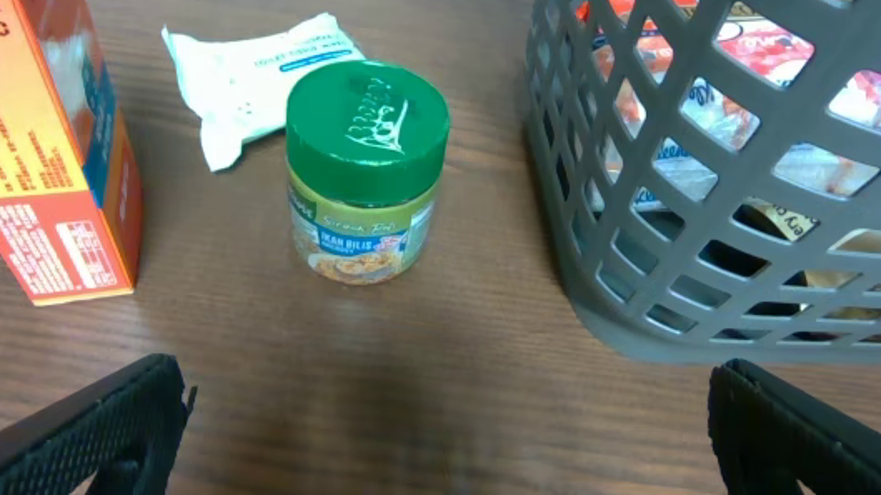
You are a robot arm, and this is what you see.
(1) I'd like to know the vertical offset, gripper frame, from my fingers' line to the green-lidded jar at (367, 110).
Solution: 0.3 inches up
(2) distance from fingertips to the orange-white box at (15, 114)?
A. 6.1 inches B. 13.0 inches
Solution: A. 6.1 inches
(3) how much to nudge the hand left or right for the white wipes pack
A. 4.4 inches to the left B. 4.4 inches to the right
Solution: A. 4.4 inches to the left
(4) teleop check: sideways distance from claw to the green-lidded jar?
A. 1.2 inches to the right B. 1.2 inches to the left
Solution: B. 1.2 inches to the left
(5) How far must I push the gripper forward so the fingertips line up with the green-lidded jar?
A. 8.6 inches B. 3.4 inches C. 5.4 inches
Solution: C. 5.4 inches
